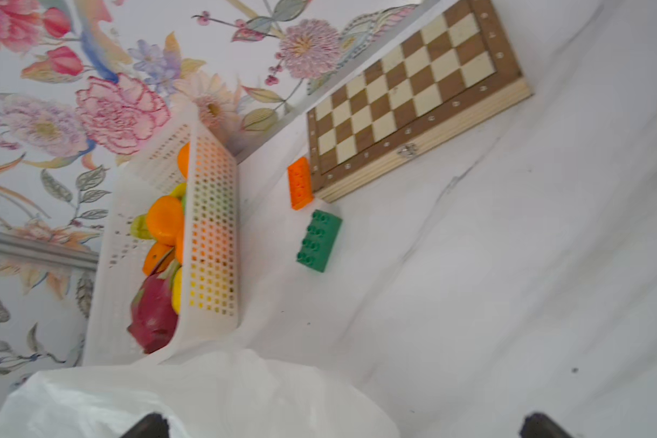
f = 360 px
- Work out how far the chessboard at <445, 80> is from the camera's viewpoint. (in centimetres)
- Around 35.1 centimetres
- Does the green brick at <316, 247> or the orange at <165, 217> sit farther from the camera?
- The orange
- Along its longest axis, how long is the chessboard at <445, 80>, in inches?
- Around 9.3 inches
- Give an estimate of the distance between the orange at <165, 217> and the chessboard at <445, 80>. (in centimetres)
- Around 43.7 centimetres
